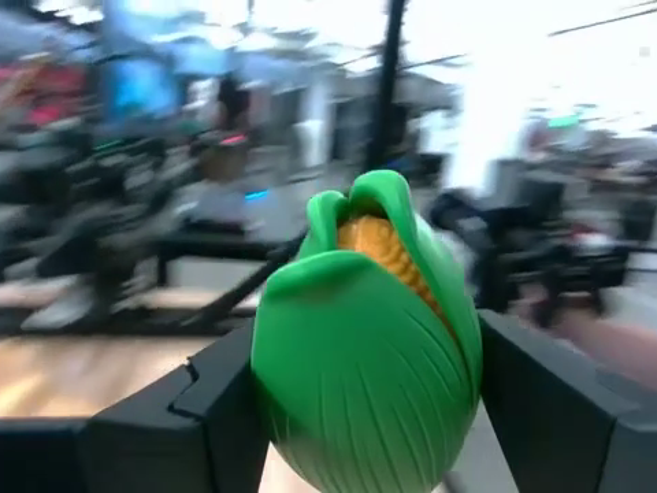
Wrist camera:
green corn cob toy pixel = 366,341
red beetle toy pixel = red beetle toy not visible
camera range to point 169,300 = 0.70 m
